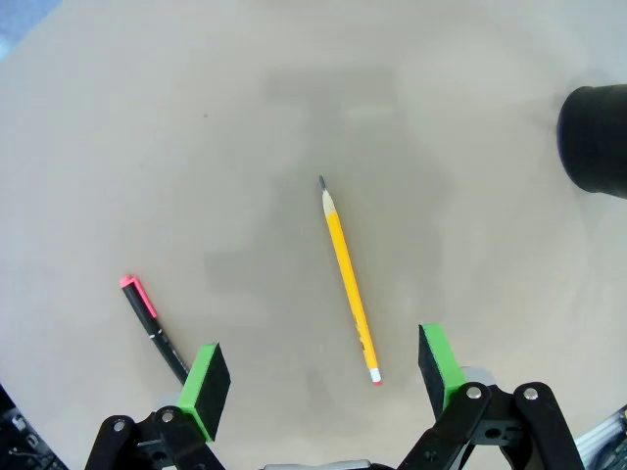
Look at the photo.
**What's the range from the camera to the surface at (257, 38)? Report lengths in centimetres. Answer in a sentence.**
I'd estimate 19.7 centimeters.

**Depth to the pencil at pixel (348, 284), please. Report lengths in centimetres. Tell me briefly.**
Roughly 23.1 centimeters.

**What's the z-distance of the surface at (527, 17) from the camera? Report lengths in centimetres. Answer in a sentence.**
The camera is 18.2 centimeters from the surface at (527, 17).

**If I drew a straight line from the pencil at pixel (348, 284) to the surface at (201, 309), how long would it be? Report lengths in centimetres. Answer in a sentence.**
It's about 10.8 centimeters.

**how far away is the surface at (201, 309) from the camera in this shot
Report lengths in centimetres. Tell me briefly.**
Maybe 24.7 centimeters.

